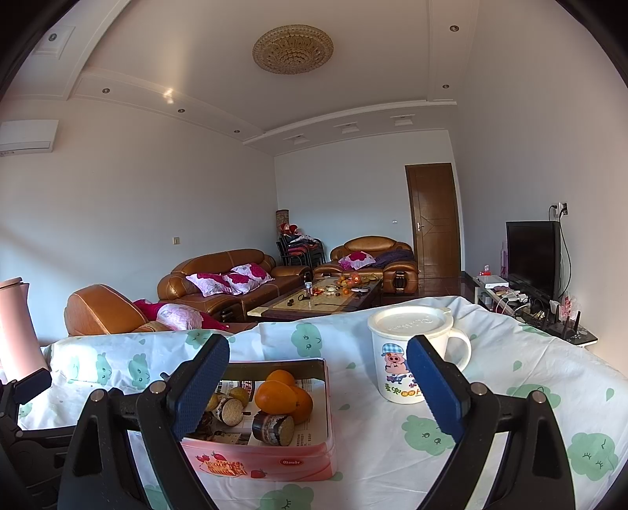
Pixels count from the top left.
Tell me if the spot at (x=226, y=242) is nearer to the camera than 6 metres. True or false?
True

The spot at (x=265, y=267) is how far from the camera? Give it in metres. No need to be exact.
3.75 metres

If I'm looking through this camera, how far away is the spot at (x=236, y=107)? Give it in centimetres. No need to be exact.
265 centimetres

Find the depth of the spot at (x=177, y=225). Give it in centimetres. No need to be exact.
266 centimetres

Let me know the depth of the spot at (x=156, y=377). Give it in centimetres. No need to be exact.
29 centimetres

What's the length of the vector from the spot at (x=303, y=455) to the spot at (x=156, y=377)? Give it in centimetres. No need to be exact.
29 centimetres

